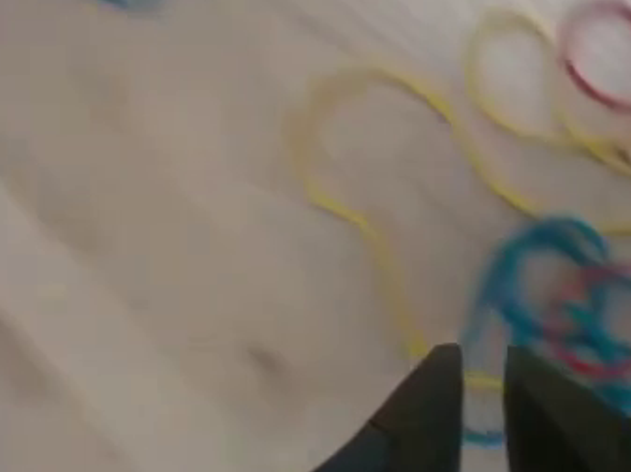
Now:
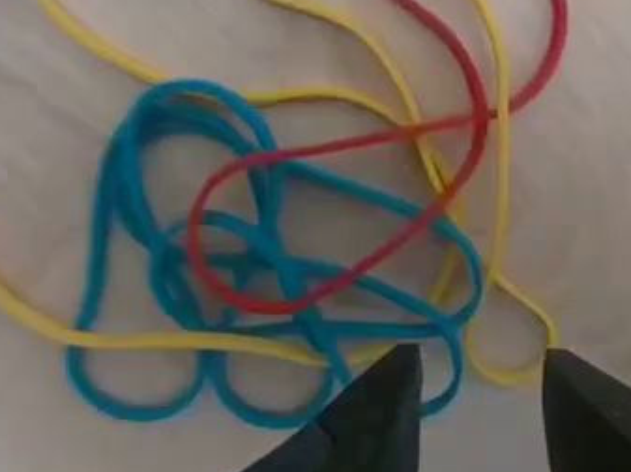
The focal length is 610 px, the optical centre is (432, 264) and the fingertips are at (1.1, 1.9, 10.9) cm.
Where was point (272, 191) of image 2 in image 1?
[602, 293]
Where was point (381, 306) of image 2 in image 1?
out of view
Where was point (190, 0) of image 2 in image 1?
[566, 168]
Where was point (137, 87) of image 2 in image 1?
[519, 217]
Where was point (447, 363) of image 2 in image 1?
out of view
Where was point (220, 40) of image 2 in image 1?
[582, 193]
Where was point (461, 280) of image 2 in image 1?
out of view
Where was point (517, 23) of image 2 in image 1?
out of view
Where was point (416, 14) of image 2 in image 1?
out of view
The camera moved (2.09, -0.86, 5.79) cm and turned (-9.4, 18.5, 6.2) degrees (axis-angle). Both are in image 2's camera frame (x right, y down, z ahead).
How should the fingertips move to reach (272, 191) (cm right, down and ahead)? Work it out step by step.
Same point in image 1: (602, 293)
Lens distortion: small
With the camera's turn undone = (602, 293) rotated by (9.4, -18.5, -6.2) degrees = (398, 185)
Parallax in x = 398 - 272 = 126 px
Pixels from centre = 398 - 432 = -34 px
Depth = (focal length · move right - pixels from centre · move ahead) / parallax = (610 · 2.09 - (-34) · 5.79) / 126 = (1274.9 - (-196.86)) / 126 = 1471.76 / 126 = 11.7 cm
Right of the camera = (x - centre x) · depth / focal length = (272 - 432) · 11.7 / 610 = -3.1 cm
Down from the camera = (y - centre y) · depth / focal length = (191 - 264) · 11.7 / 610 = -1.4 cm
Offset = (right, down, depth) - fingertips = (-3.1, -1.4, 11.7) - (1.1, 1.9, 10.9) = (-4.2, -3.3, 0.8) cm
Would closing now pinch that exact spot? no
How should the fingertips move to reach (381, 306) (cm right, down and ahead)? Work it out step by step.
Same point in image 1: out of view, so can't triangulate
Depth ≈ 13.0 cm
Right of the camera = (x - centre x) · depth / focal length = (381 - 432) · 13.0 / 610 = -1.1 cm
Down from the camera = (y - centre y) · depth / focal length = (306 - 264) · 13.0 / 610 = 0.9 cm
Offset = (right, down, depth) - fingertips = (-1.1, 0.9, 13.0) - (1.1, 1.9, 10.9) = (-2.2, -1.0, 2.1) cm
Would closing now pinch that exact spot? no
